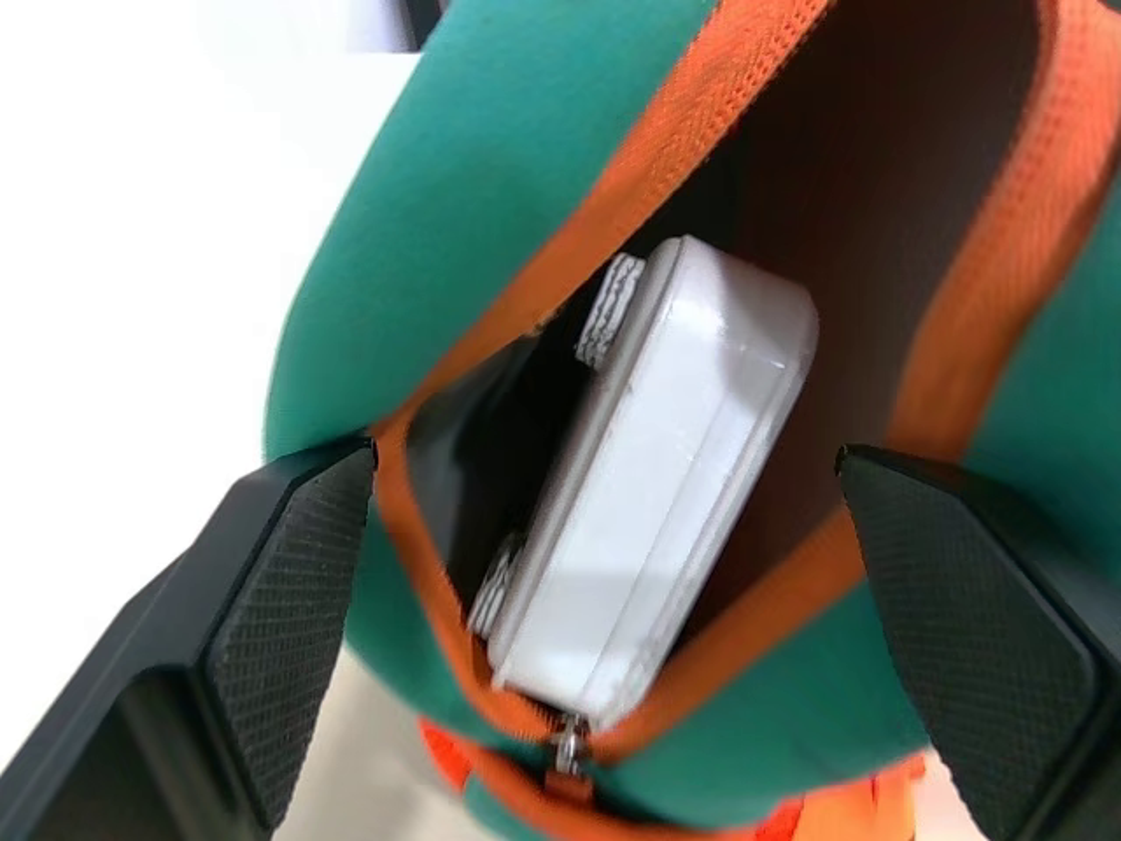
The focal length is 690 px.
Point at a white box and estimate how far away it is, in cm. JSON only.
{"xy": [675, 475], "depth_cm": 9.9}
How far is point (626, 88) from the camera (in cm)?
7.3
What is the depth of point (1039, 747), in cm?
6.1
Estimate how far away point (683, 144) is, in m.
0.082
